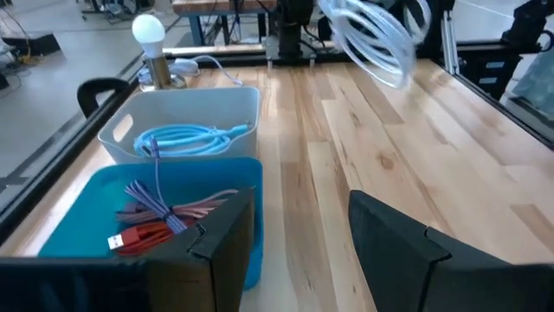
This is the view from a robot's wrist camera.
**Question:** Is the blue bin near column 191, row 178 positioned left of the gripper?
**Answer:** yes

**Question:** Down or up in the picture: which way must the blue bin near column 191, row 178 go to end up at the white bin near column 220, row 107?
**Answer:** up

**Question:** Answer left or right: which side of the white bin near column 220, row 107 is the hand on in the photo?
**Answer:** right

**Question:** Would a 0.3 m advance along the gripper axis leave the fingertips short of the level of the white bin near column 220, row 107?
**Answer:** yes

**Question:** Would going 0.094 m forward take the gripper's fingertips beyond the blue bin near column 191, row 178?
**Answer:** no

